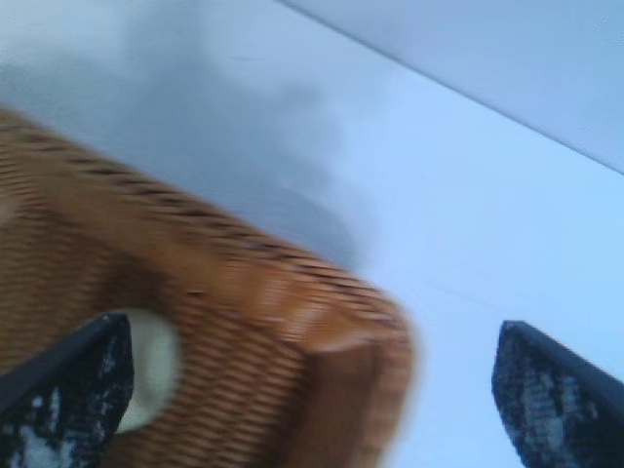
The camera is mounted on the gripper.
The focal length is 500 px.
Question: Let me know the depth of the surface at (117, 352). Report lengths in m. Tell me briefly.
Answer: Looks like 0.111 meters.

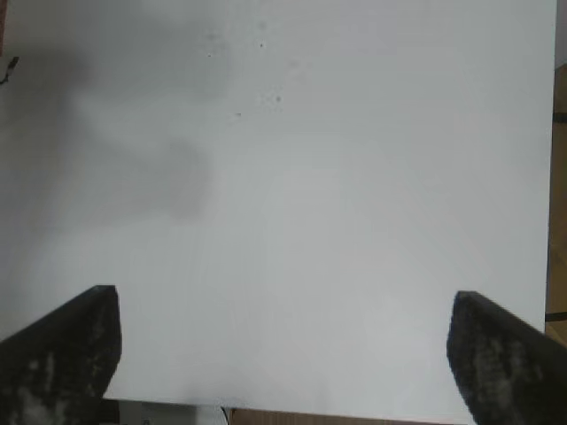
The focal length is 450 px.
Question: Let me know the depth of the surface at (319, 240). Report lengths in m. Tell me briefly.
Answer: Looks like 0.385 meters.

